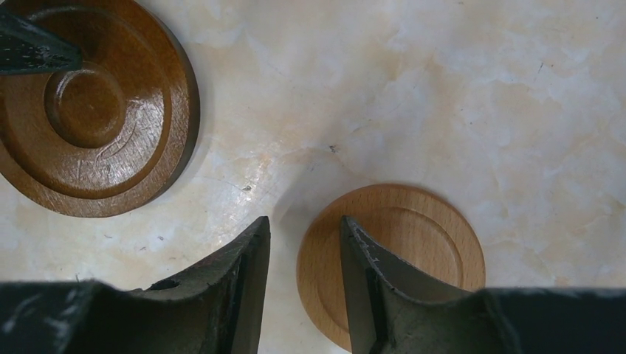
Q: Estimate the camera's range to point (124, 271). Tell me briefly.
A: 171 millimetres or so.
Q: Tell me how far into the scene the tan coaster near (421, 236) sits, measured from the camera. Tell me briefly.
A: Around 150 millimetres.
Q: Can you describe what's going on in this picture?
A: Two black gripper fingers reach in from the bottom edge over a cream, marbled surface, near a light brown round wooden piece at the lower right. A darker, glossy round wooden piece with a recessed center sits at the upper left, with a dark green object poking in over it from the left edge.
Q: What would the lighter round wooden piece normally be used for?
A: Resting a cup or glass on.
